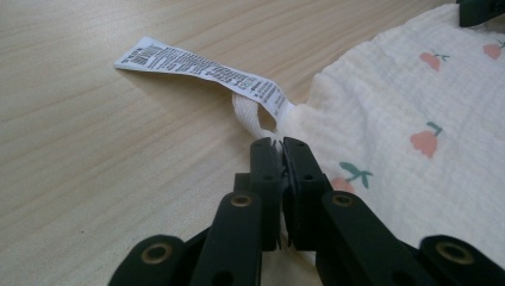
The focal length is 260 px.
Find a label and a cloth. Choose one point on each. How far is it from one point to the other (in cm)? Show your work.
Label: pixel (197, 67), depth ~ 13.4 cm
Cloth: pixel (418, 89), depth ~ 16.8 cm
Gap across the image ~ 13.8 cm
Depth gap = 16.8 - 13.4 = 3.4 cm
Total distance = sqrt(gap across the image**2 + depth gap**2) = sqrt(13.8**2 + 3.4**2) = 14.2 cm
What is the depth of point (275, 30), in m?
0.17
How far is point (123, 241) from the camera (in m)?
0.09
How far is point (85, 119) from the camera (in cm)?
11.2
